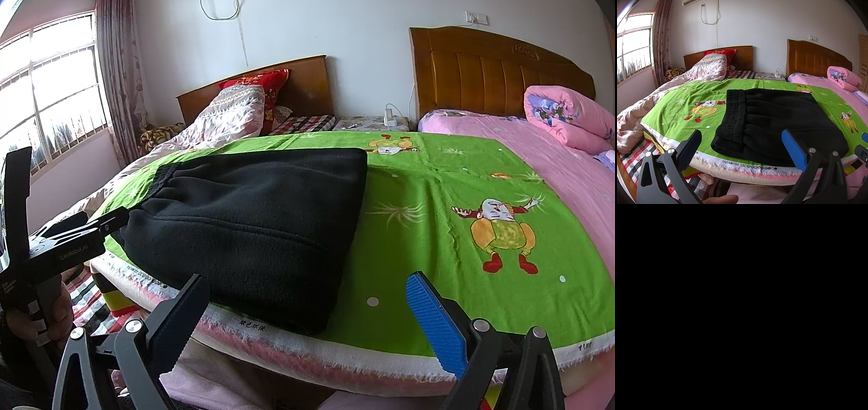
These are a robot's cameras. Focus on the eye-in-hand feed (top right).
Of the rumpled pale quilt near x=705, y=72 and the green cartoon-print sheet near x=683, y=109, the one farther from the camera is the rumpled pale quilt.
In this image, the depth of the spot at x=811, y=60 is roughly 4.0 ft.
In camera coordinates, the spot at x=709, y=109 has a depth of 1.1 ft.
